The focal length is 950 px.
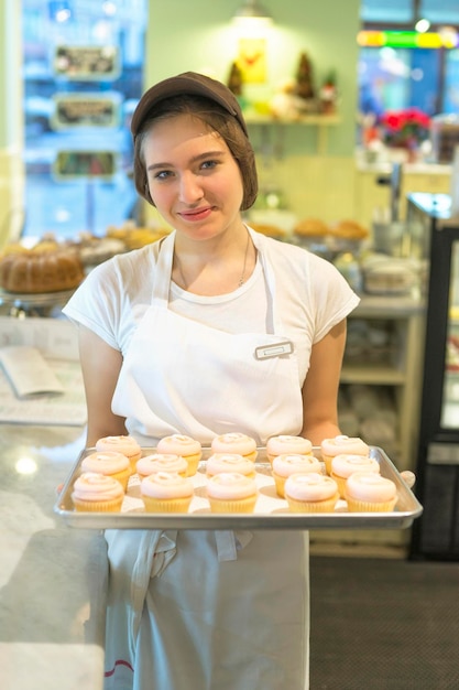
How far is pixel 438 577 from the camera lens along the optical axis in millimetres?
3711

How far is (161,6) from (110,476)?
6.57 metres

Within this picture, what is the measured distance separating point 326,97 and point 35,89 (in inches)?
101

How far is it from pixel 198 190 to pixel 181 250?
212mm

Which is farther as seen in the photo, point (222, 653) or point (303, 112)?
point (303, 112)

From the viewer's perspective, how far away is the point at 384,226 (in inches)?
169

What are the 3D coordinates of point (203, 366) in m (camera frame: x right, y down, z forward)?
(-0.05, 0.04, 1.69)

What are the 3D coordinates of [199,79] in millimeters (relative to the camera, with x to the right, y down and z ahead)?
(-50, -446, 1604)

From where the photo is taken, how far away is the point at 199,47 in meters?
7.42

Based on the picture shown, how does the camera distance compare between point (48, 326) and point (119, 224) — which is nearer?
point (48, 326)

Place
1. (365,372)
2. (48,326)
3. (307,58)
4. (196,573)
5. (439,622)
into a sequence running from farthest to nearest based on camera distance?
(307,58) > (365,372) > (439,622) > (48,326) > (196,573)

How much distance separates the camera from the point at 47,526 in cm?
169

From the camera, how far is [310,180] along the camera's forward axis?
25.4ft

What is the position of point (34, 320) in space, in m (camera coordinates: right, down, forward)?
(-0.56, -0.07, 2.74)

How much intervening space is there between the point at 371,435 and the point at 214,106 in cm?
244

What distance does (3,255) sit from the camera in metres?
3.08

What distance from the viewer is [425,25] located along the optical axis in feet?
29.2

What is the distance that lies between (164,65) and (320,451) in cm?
631

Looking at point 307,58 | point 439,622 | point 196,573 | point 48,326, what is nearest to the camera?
point 196,573

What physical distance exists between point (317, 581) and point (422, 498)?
0.55 m

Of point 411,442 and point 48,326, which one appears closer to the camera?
point 48,326

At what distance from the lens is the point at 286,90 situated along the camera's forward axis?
7.39 m

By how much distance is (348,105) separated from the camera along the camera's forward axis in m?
7.63
